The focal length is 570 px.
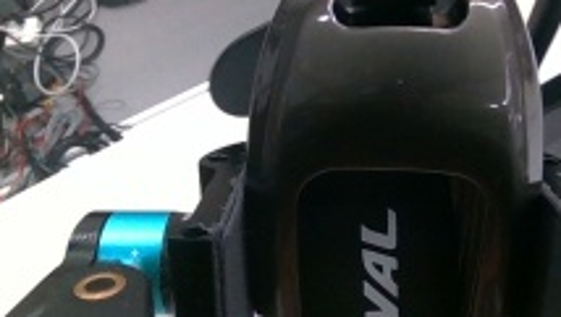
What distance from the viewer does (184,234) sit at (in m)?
0.073

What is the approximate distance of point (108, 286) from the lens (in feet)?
0.225

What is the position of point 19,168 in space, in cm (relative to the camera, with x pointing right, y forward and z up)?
(-51.4, 116.1, -2.1)

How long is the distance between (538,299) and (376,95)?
3.7cm

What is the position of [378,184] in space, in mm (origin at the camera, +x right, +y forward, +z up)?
(13, 77, -4)

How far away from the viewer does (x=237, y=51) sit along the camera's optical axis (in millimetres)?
119

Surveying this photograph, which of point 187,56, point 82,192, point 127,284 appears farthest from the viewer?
point 187,56

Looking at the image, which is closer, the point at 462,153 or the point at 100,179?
the point at 462,153

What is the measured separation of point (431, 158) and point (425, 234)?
0.012 metres

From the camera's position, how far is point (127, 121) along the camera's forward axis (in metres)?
1.186

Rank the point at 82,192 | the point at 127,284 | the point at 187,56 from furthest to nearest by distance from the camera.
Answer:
the point at 187,56 > the point at 82,192 > the point at 127,284

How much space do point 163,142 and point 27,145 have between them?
0.920m

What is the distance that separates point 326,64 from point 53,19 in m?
1.417

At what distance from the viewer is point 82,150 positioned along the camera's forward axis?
3.802ft

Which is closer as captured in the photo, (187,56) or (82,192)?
(82,192)

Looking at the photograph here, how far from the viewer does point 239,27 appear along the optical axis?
1.275m

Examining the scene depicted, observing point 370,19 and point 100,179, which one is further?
point 100,179

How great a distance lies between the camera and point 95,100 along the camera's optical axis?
122.7cm

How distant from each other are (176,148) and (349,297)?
0.295m

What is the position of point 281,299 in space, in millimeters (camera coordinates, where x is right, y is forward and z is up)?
(0, 83, -21)

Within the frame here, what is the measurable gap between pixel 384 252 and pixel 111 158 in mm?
317

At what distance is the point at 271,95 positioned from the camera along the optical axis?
7.8 cm

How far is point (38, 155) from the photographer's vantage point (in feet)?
3.833
